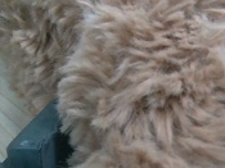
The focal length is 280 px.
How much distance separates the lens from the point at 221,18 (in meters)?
0.071

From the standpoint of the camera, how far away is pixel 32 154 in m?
0.073

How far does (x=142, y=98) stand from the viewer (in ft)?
0.220

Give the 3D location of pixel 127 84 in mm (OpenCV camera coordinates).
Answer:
(4, 0, 69)

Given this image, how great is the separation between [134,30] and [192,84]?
0.81 inches

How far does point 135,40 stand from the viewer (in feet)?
0.235

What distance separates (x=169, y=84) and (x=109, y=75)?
0.015 m

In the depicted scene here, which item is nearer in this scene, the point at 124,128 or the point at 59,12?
the point at 124,128

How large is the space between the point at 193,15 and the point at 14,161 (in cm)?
5.9

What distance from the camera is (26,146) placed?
0.074 meters

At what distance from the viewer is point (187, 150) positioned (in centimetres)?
6.0

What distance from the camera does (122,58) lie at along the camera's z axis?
0.072m

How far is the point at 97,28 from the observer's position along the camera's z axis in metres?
0.076

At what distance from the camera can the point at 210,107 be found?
6.3 centimetres

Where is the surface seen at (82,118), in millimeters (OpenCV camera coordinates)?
(-7, 9, 73)

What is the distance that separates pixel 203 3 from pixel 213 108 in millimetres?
29

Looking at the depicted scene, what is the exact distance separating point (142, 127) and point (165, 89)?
0.42 inches

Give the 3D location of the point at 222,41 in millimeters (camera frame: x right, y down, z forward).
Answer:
(28, -11, 68)

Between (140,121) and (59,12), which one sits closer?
(140,121)

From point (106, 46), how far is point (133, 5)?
0.014 m
